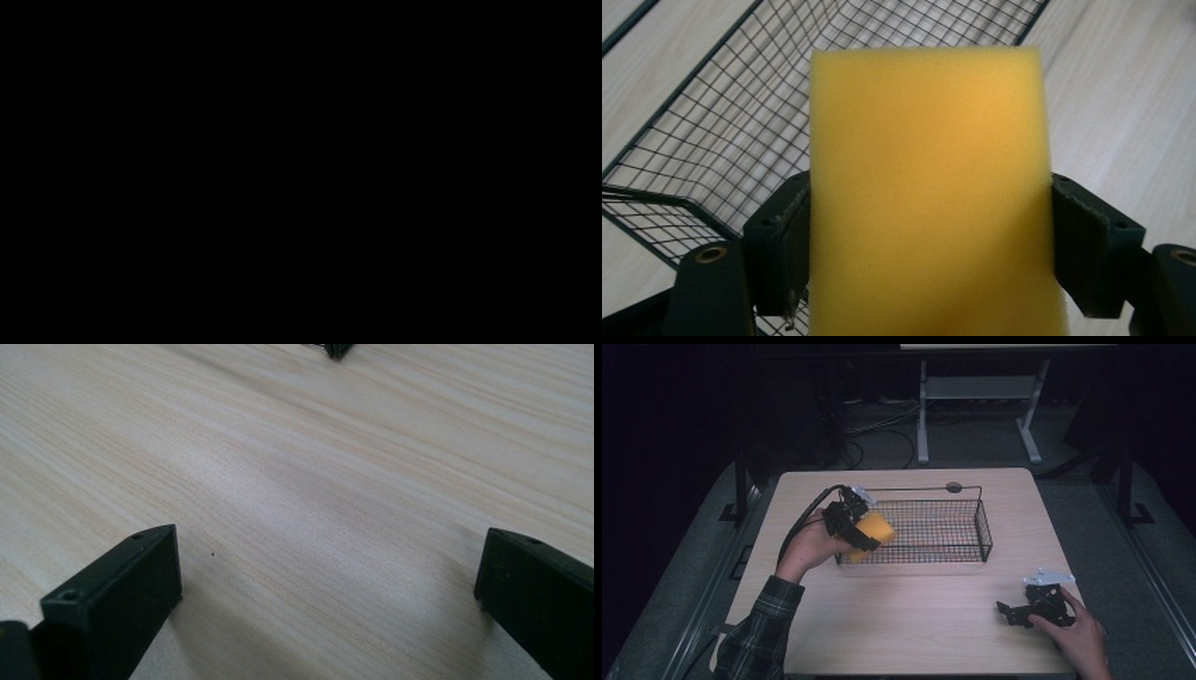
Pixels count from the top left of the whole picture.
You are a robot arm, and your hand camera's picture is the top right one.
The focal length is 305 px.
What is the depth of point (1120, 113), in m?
0.247
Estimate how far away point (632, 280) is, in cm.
22.6
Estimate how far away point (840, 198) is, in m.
0.079
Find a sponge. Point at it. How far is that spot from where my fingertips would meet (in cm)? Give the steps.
Where the fingertips would meet: at (925, 188), depth ≈ 11.4 cm
Sponge: at (927, 189), depth ≈ 7.9 cm
Ahead = object depth - fingertip depth = 7.9 - 11.4 = -3.5 cm
Right of the fingertips ≈ -0.2 cm
Down from the fingertips ≈ -0.2 cm
Straight-line distance = √(ahead² + right² + down²) = √((-3.5)² + (-0.2)² + (-0.2)²) = 3.5 cm
